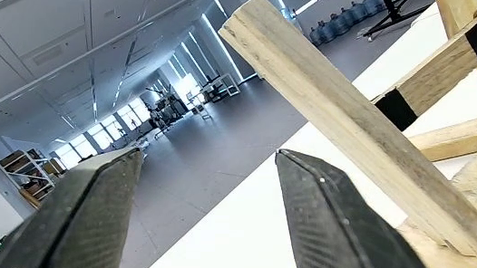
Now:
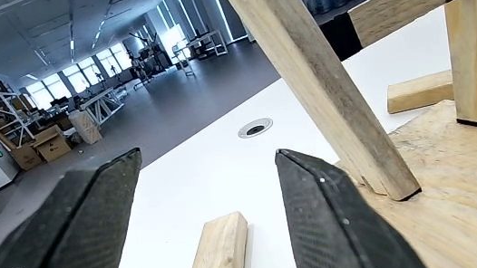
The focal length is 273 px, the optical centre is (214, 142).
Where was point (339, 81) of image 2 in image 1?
[409, 154]
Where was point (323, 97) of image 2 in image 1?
[395, 171]
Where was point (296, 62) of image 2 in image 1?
[362, 142]
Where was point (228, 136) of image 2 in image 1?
[269, 187]
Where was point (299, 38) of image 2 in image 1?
[363, 122]
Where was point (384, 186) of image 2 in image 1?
[473, 249]
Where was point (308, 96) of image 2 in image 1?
[378, 169]
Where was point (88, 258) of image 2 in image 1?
on the gripper
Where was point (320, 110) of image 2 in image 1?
[392, 180]
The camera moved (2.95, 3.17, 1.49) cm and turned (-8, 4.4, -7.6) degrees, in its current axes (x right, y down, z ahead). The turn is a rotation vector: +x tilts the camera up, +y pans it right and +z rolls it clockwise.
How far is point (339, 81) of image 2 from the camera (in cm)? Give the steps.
In image 1: (409, 154)
Lens distortion: small
With the camera's turn undone = (409, 154) rotated by (8, -4.4, 7.6) degrees = (378, 139)
Parallax in y = 139 - 81 = 58 px
Pixels from centre = 139 - 142 = -3 px
Depth = (focal length · move down - pixels from centre · move ahead) / parallax = (273 · 3.17 - (-3) · 1.49) / 58 = (865.41 - (-4.47)) / 58 = 869.88 / 58 = 15.0 cm
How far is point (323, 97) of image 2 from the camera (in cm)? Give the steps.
In image 1: (395, 171)
Lens distortion: small
With the camera's turn undone = (395, 171) rotated by (8, -4.4, 7.6) degrees = (362, 153)
Parallax in y = 153 - 97 = 56 px
Pixels from centre = 153 - 142 = 11 px
Depth = (focal length · move down - pixels from centre · move ahead) / parallax = (273 · 3.17 - 11 · 1.49) / 56 = (865.41 - 16.39) / 56 = 849.02 / 56 = 15.2 cm
